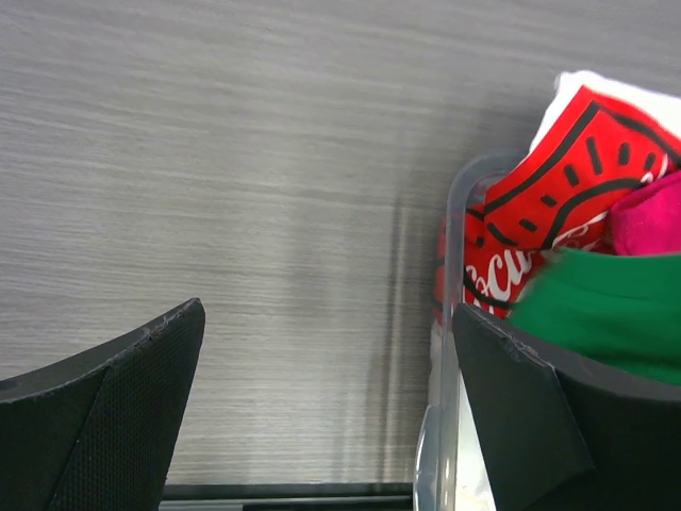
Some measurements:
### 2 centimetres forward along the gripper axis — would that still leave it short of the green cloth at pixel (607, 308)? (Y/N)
Y

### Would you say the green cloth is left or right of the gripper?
Right

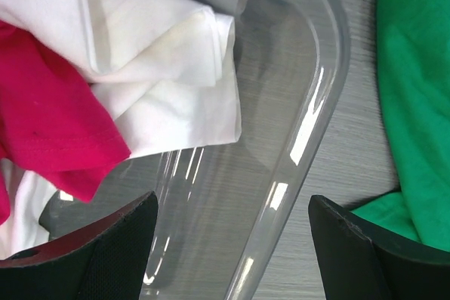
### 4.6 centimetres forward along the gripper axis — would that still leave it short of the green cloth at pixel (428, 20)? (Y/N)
Y

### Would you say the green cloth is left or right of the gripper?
Right

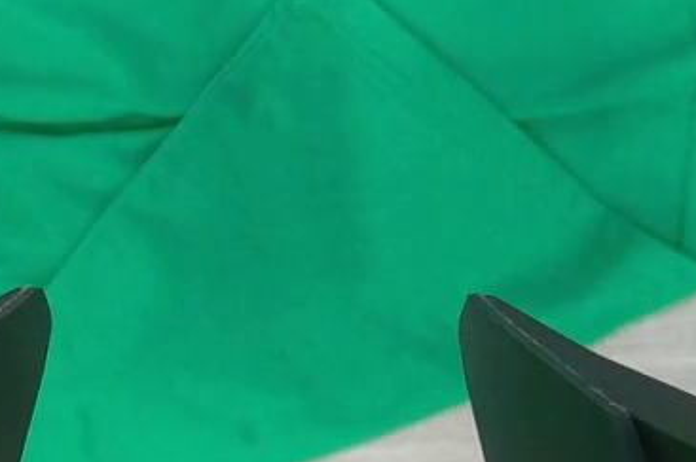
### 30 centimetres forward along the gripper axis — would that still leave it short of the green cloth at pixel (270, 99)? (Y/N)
N

